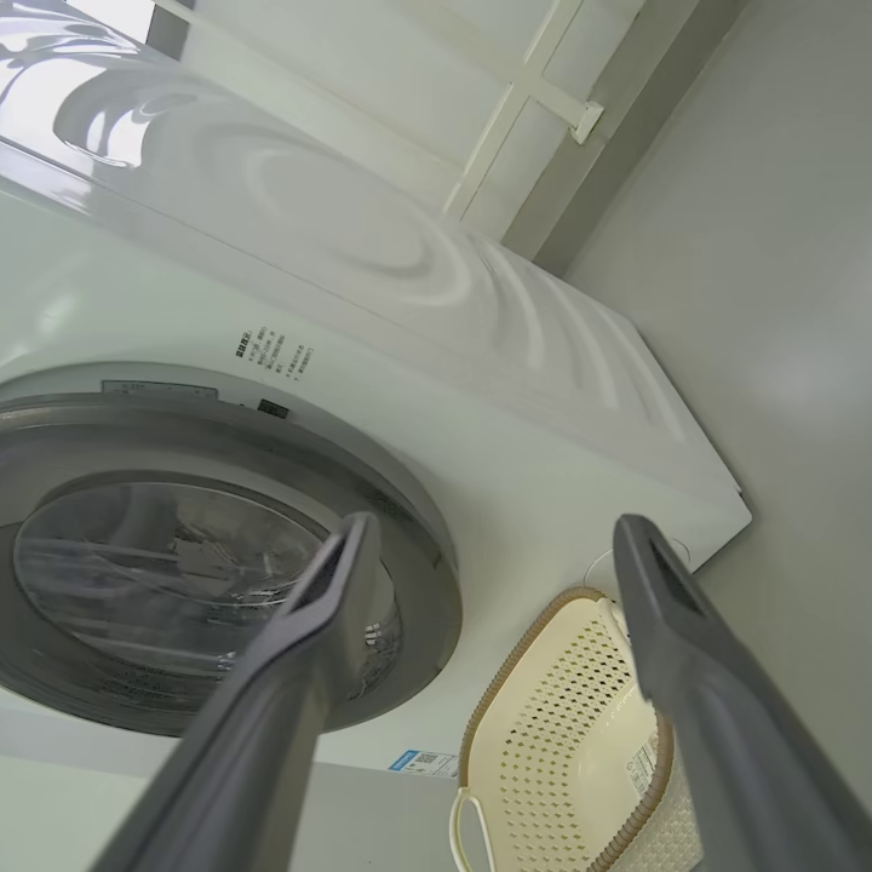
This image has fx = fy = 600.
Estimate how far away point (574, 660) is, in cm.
66.5
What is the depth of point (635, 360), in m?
0.783
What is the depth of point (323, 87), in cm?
116.4
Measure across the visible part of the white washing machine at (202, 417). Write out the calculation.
True size ≈ 68.2 cm
Edge pixels: (155, 733), (250, 106)
Size in pixels = √((250 - 155)² + (733 - 106)²) = 634 px
